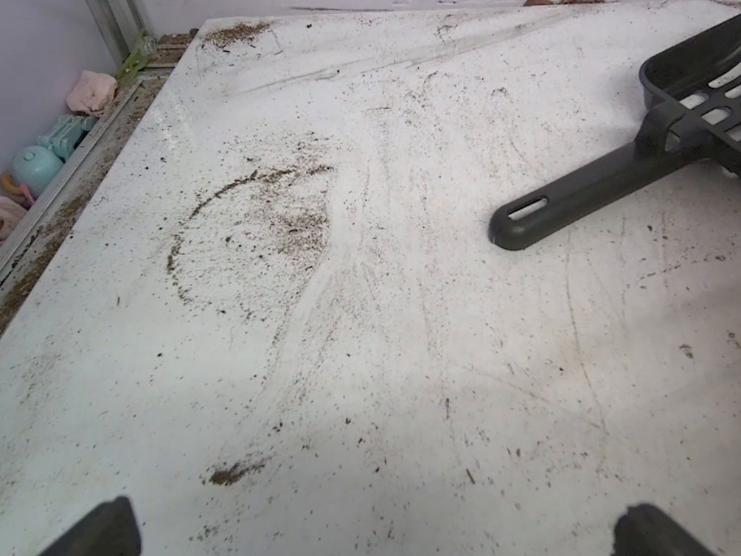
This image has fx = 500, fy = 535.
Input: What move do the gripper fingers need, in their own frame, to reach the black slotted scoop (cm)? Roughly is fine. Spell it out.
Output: Twenty-one centimetres right / four centimetres up / twenty-five centimetres forward
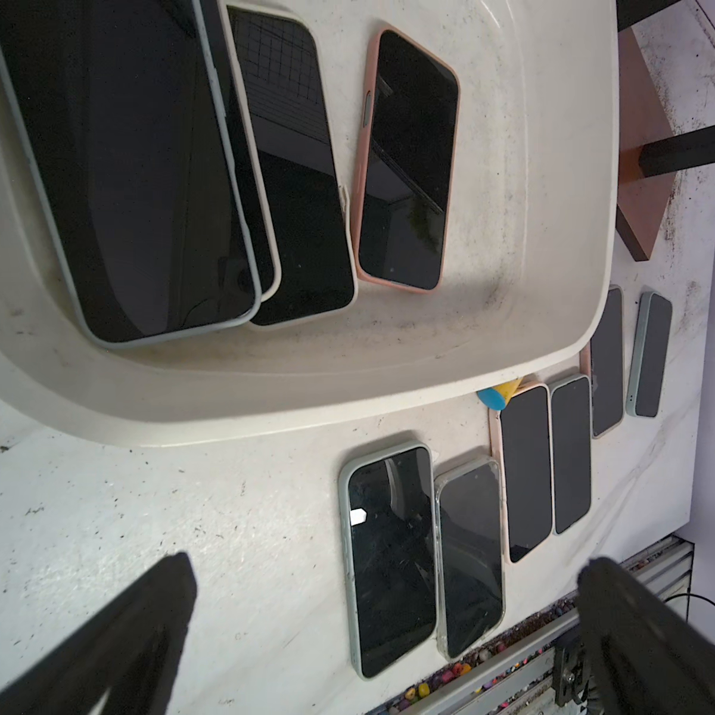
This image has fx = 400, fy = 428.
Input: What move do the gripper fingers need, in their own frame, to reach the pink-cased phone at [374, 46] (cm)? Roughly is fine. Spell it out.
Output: One centimetre left / fourteen centimetres up / twenty-five centimetres forward
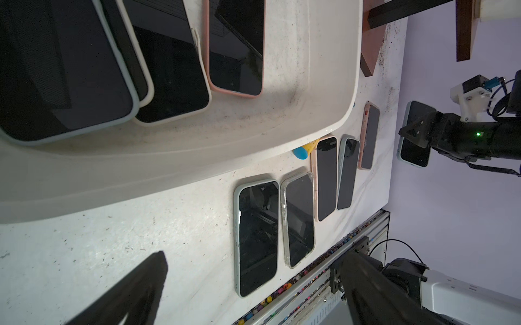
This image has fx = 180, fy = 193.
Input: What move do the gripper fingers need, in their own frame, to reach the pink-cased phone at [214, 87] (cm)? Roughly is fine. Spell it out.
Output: Four centimetres left / seven centimetres up / fourteen centimetres forward
